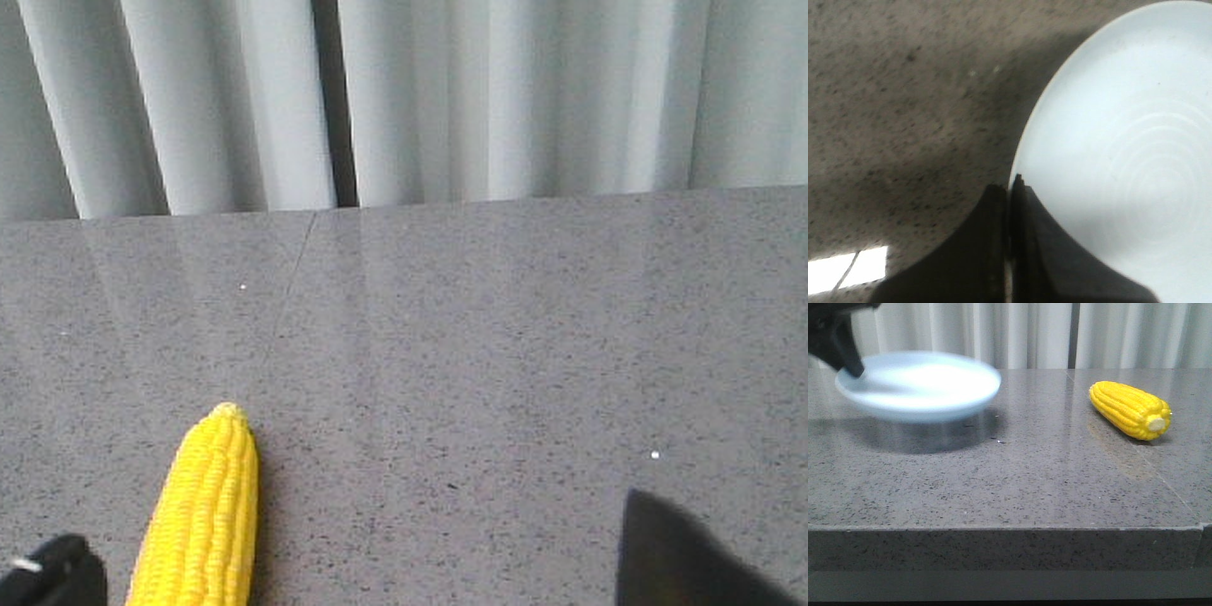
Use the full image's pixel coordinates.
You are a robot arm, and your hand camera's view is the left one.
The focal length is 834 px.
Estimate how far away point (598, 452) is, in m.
0.442
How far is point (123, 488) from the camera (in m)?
0.454
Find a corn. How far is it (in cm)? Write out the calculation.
Position in the image: (189, 557)
Edges: (140, 550), (254, 569)
Size in pixels = sqrt((254 - 140)^2 + (569 - 550)^2) = 116 px
Real size ≈ 4.9 cm
Distance = focal length * real size / size in pixels = 834 * 4.9 / 116 = 35.2 cm
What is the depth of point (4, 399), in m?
0.538
